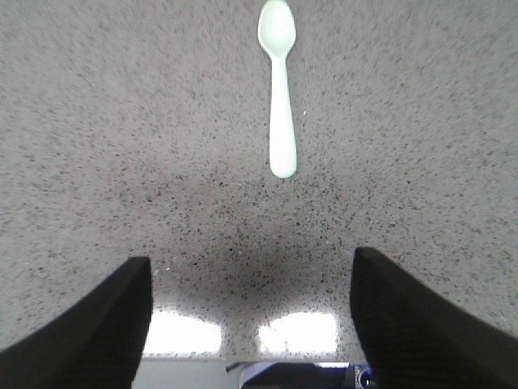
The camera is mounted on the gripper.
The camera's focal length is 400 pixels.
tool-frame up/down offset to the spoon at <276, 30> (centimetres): up: 6
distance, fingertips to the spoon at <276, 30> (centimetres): 27
